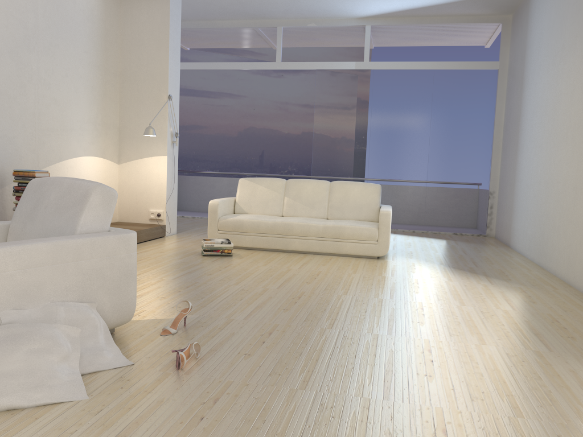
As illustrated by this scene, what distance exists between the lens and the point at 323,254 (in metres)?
5.84

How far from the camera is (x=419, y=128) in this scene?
8530 millimetres

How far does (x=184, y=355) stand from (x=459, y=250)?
17.0ft

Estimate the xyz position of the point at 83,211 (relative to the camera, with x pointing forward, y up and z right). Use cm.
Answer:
(264, 4, -108)

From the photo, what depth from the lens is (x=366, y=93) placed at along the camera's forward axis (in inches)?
341

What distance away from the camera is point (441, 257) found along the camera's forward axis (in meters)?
6.04

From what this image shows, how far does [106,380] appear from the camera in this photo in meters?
2.21

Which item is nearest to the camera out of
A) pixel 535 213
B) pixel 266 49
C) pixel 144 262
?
pixel 144 262

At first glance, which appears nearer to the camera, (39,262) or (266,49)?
(39,262)

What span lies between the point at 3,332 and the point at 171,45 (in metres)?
5.35

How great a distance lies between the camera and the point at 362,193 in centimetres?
629

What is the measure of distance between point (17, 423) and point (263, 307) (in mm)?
1859

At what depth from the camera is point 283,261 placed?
5.32 m

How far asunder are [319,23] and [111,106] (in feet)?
13.1

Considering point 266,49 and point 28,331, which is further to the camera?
point 266,49

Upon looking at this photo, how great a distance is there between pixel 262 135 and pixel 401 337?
11798 mm

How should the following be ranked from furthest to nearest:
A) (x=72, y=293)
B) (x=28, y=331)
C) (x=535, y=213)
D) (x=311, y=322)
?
(x=535, y=213) > (x=311, y=322) > (x=72, y=293) > (x=28, y=331)

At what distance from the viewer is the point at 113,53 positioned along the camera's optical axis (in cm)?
660

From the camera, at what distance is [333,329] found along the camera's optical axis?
3061 millimetres

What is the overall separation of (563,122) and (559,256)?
1377 millimetres

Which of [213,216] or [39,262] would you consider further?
[213,216]

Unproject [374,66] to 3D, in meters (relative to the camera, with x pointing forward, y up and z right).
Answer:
(8.57, 2.59, 1.41)

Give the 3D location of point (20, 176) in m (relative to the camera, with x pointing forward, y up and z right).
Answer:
(4.70, 0.40, -2.52)
